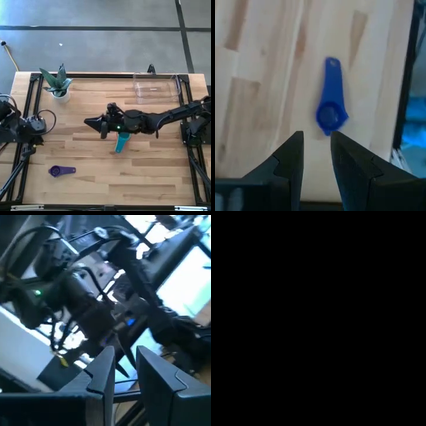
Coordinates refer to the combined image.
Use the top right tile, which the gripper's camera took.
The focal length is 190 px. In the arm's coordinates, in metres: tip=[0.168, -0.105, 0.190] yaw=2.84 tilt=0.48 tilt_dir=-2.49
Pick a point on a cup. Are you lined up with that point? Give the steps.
Cup: at (331, 111)
Where the gripper would land: (271, 124)
Offset right in the picture: about 0.101 m
Offset up in the picture: about 0.020 m
Picture right, in the arm's axes = (cos(yaw), sin(yaw)) = (cos(2.84), sin(2.84)) = (-0.955, 0.297)
Picture up, in the arm's axes = (-sin(yaw), cos(yaw)) = (-0.297, -0.955)
Move = offset right * picture right + offset up * picture up = 0.101 * (-0.955, 0.297) + 0.020 * (-0.297, -0.955) = (-0.102, 0.011) m
Goal = tip + move = (0.168, -0.105) + (-0.102, 0.011) = (0.066, -0.094) m
Length of the move = sqrt((-0.102)^2 + 0.011^2) = 0.103 m
Lined up (within 0.02 m)? 0.103 >= 0.02, so no
